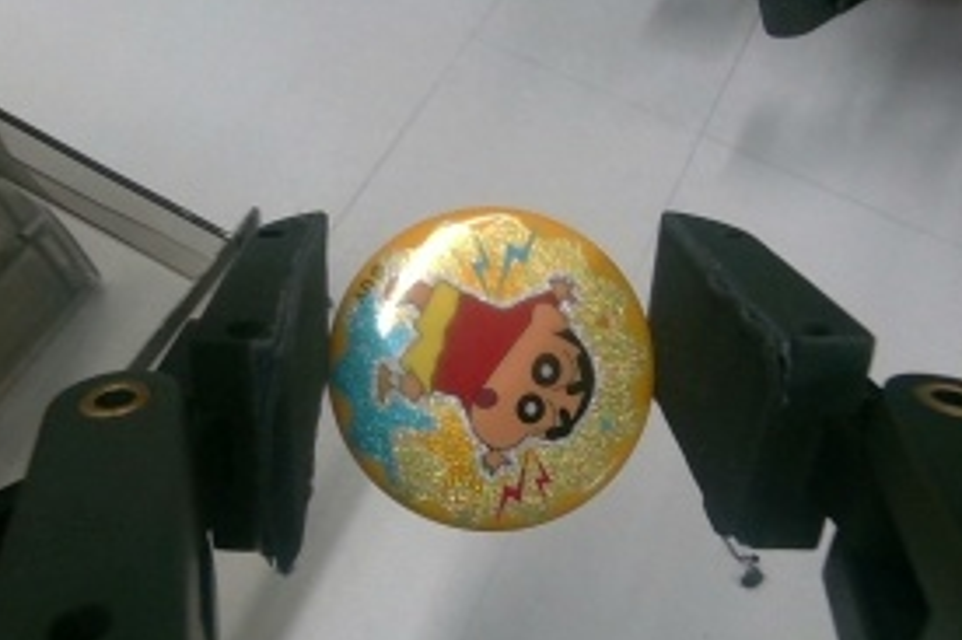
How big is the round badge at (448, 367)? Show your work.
Real span: about 4.1 cm
Edge pixels: (330, 367), (652, 367)
Span in pixels = 652 - 330 = 322 px
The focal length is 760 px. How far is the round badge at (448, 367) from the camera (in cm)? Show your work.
Depth = focal length * real span / span in pixels = 760 * 4.1 / 322 = 9.7 cm
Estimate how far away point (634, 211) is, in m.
0.25
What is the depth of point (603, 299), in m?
0.10
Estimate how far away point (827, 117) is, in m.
0.28
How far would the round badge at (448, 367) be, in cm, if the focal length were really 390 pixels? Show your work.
Depth = focal length * real span / span in pixels = 390 * 4.1 / 322 = 5.0 cm
